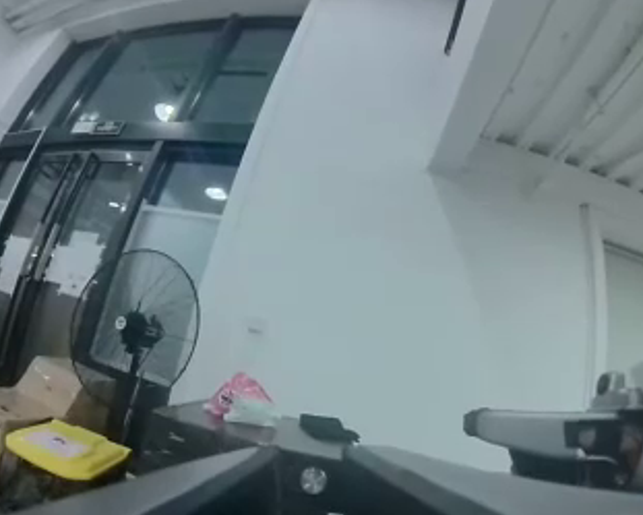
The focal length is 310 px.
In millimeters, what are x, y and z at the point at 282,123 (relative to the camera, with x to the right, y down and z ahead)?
(-273, -954, 2133)

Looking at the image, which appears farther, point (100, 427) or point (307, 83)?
point (307, 83)

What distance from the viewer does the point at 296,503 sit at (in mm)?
647

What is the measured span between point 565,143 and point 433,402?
1.79m

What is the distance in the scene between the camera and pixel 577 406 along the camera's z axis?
140.8 centimetres

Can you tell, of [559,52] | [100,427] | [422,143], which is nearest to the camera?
[559,52]

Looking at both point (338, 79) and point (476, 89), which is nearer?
point (476, 89)

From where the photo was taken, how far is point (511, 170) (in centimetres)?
184.9

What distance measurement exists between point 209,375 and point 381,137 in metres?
1.84

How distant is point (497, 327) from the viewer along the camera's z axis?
158.9 centimetres

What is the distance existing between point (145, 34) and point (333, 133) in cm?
355.9

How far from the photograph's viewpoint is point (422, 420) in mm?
1441

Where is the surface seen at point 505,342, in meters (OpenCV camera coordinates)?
(1.040, 0.458, 1.558)

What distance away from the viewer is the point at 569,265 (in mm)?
1701

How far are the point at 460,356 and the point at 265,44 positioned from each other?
3.62m

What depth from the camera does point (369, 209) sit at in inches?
73.13

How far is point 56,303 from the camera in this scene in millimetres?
2073

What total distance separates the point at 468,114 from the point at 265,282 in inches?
55.04

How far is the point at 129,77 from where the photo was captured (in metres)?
3.15

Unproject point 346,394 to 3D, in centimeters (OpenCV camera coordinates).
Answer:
(13.1, 70.6, 150.8)

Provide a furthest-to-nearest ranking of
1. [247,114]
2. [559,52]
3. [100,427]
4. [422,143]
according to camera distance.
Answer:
[247,114] → [422,143] → [100,427] → [559,52]

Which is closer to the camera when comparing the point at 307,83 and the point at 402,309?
the point at 402,309

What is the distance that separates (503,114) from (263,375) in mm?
2064
